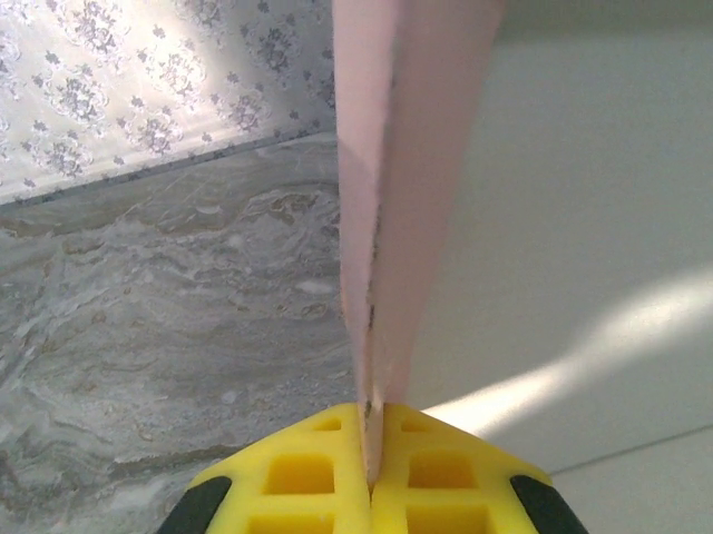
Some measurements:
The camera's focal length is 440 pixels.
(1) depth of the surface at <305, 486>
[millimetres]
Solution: It's about 73 mm away.
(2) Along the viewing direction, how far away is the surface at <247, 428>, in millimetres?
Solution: I'd estimate 303 mm.
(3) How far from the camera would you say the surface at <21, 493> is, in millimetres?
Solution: 296 mm from the camera.
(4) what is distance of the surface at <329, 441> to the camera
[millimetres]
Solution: The camera is 74 mm from the surface at <329, 441>.
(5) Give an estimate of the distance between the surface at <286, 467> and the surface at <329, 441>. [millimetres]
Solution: roughly 8 mm
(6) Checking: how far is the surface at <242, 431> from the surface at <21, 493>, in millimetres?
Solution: Roughly 155 mm in a straight line.
